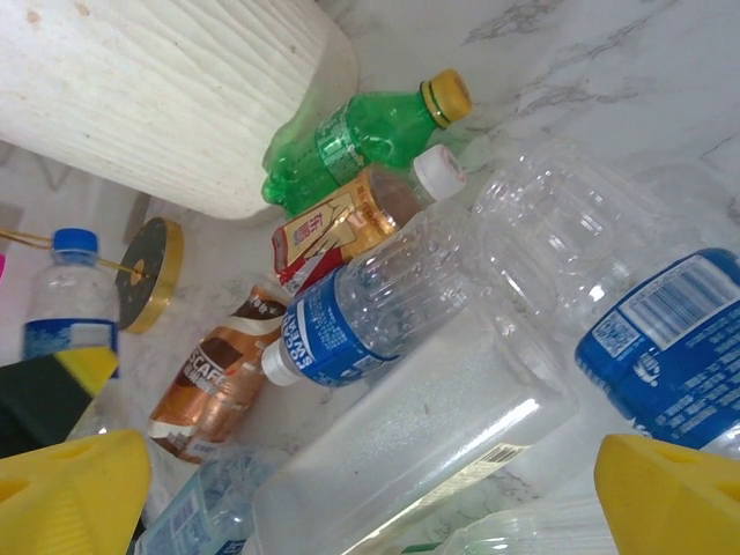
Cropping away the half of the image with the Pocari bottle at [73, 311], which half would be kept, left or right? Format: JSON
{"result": "right"}
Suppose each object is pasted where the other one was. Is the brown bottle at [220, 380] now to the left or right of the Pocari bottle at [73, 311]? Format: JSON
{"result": "left"}
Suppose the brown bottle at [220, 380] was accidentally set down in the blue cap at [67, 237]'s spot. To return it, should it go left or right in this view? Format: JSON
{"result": "right"}
